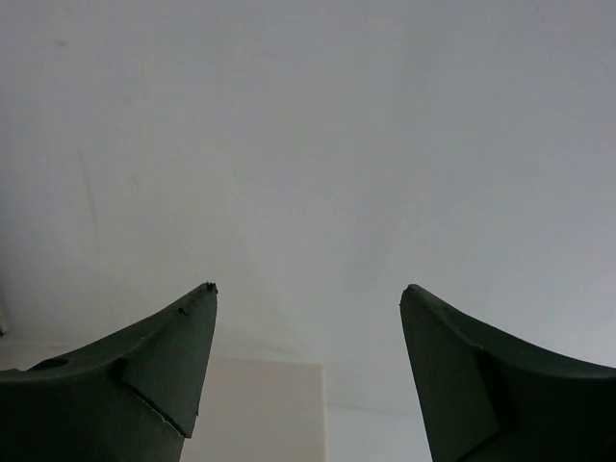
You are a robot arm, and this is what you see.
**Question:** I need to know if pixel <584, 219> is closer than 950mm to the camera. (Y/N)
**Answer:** Y

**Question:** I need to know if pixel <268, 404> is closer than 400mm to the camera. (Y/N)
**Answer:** N

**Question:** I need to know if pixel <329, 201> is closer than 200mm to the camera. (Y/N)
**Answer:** N

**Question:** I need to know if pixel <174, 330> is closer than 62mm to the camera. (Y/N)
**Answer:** N

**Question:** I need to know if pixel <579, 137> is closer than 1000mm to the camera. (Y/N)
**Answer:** Y

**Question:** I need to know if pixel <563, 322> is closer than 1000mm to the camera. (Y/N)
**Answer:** Y

